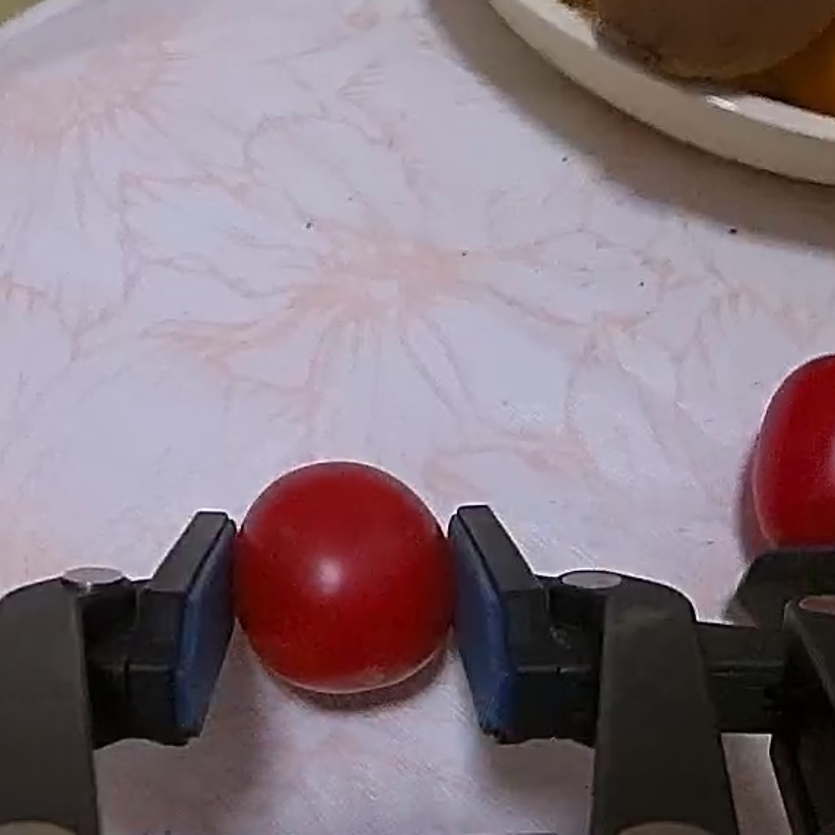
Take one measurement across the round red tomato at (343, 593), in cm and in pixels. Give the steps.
True size ≈ 3.1 cm
Endpoints: (343, 463), (343, 692)
Size in the image = 692 − 463 = 229 px
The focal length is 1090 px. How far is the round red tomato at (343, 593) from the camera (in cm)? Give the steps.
Distance = focal length × true size ÷ size in the image = 1090 × 3.1 ÷ 229 = 14.8 cm
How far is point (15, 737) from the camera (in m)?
0.076
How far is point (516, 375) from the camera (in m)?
0.189
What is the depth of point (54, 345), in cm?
19.5
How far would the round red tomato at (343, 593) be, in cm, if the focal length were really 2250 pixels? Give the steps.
Distance = focal length × true size ÷ size in the image = 2250 × 3.1 ÷ 229 = 30.5 cm
